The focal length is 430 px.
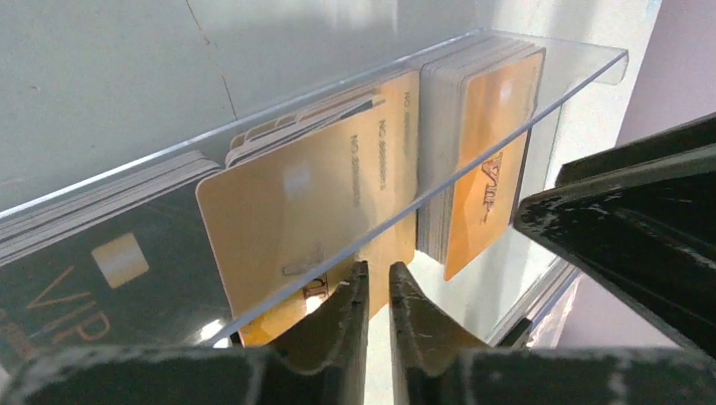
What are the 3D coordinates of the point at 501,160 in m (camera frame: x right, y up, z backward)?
(0.058, 0.017, -0.173)

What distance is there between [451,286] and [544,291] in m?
0.255

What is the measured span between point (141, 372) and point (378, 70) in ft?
0.448

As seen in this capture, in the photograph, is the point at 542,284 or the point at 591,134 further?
the point at 542,284

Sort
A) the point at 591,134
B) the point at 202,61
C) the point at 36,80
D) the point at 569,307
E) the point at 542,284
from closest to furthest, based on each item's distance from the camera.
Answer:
the point at 36,80, the point at 202,61, the point at 591,134, the point at 542,284, the point at 569,307

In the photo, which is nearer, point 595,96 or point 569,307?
point 595,96

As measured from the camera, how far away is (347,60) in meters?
0.144

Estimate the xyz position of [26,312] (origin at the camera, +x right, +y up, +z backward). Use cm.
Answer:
(-6.3, -2.1, -8.5)

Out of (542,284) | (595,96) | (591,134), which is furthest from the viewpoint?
(542,284)

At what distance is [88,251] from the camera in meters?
0.091

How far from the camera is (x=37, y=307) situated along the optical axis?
86 millimetres

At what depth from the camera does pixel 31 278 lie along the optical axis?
85mm

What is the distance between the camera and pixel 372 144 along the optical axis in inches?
5.34

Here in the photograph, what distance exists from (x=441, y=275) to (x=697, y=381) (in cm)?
22.3

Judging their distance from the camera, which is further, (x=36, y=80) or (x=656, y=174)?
(x=656, y=174)

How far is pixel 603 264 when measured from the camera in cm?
13.3

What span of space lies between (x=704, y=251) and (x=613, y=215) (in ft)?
0.081

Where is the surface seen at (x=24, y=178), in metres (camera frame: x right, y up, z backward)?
(-0.069, 0.005, -0.093)

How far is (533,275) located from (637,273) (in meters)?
0.306

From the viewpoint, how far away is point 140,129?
106mm

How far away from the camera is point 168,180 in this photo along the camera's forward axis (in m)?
0.103

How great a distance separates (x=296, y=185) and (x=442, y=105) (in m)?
0.064

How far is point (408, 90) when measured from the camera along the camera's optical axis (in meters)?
0.148
